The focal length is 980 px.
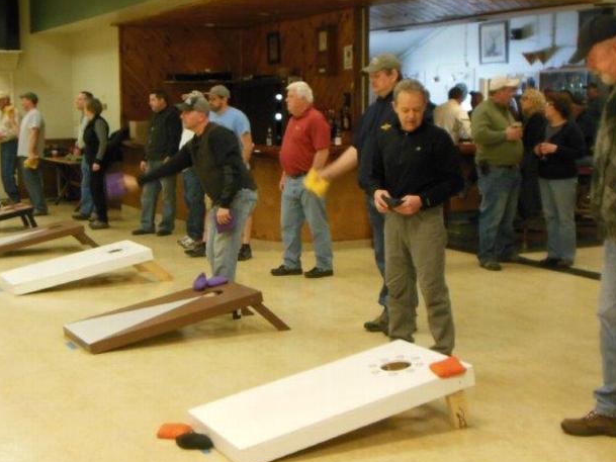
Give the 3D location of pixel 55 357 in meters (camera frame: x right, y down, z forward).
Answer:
(-1.44, 0.72, 5.51)

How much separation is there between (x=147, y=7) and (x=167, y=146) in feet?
5.63

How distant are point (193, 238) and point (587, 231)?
4109mm

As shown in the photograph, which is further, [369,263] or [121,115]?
[121,115]

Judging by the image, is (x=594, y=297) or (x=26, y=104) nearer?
(x=594, y=297)

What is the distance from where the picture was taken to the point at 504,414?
179 inches

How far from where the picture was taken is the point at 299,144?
25.3 ft

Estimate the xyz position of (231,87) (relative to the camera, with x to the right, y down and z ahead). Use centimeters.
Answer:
(-102, -190, 1289)

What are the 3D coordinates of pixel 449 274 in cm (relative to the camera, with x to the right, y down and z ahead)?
(114, 35, 802)

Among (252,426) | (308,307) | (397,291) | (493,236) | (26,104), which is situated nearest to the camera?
(252,426)

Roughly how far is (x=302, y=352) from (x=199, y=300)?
726mm

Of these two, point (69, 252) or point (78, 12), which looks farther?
point (78, 12)

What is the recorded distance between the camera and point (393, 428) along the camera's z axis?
4.33 m

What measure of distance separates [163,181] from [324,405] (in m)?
6.52

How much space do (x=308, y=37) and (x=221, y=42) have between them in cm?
208

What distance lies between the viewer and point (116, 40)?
42.2ft

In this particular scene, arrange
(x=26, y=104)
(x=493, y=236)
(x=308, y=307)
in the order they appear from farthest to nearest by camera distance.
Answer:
(x=26, y=104) → (x=493, y=236) → (x=308, y=307)

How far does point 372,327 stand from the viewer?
611 centimetres

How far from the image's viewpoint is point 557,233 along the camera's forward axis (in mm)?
8347

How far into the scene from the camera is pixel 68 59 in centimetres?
1520

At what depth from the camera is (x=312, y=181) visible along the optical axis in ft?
21.5

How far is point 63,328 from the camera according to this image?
20.0ft

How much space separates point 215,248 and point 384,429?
2.38 m
